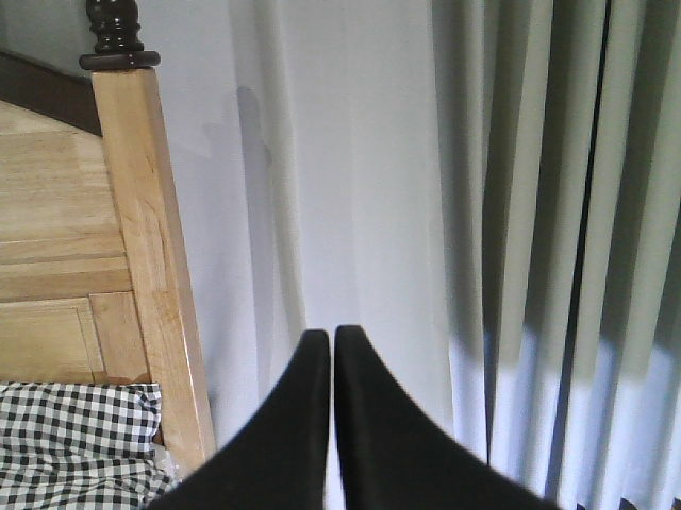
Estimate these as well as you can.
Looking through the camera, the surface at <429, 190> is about 80 cm away.
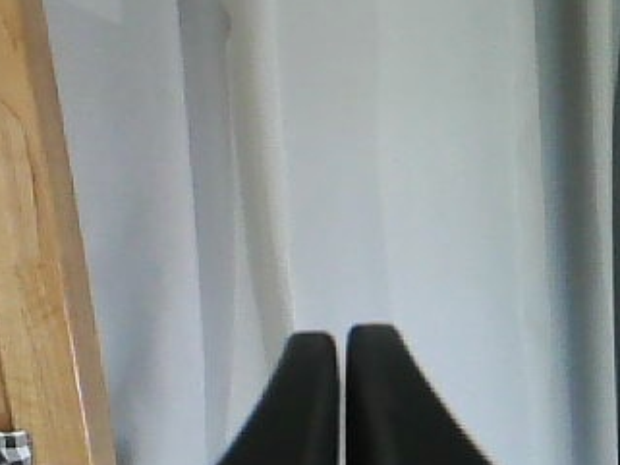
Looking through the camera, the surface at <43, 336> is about 76 cm away.
